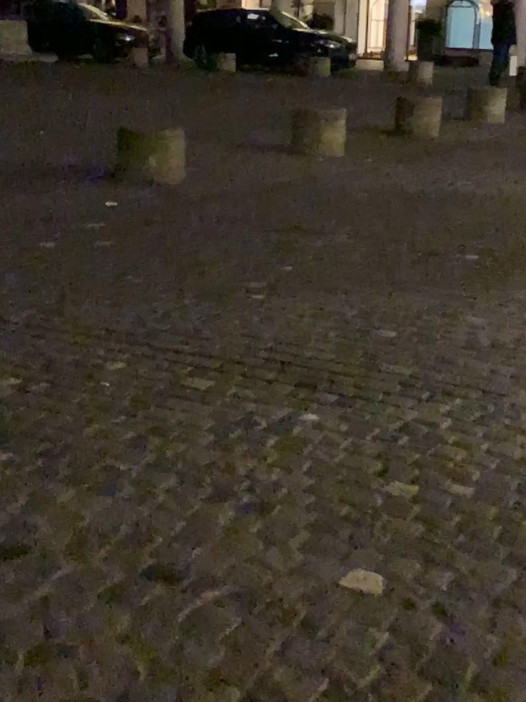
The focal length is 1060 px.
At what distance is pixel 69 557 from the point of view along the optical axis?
248 cm

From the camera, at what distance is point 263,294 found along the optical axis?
473 cm

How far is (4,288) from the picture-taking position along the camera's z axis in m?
4.77

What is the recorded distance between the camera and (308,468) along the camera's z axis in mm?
2984

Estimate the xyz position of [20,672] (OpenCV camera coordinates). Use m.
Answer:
(-0.46, 0.62, 2.06)

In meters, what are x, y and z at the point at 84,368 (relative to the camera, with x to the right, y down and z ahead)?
(-0.63, 0.06, 3.77)

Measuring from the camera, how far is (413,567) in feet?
8.05

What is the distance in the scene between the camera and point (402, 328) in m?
4.28

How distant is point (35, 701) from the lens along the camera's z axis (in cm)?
197

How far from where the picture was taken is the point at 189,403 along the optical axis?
3.45 m

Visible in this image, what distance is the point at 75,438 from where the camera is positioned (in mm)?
3171

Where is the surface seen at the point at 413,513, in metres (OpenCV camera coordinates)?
(0.39, 0.42, 2.73)
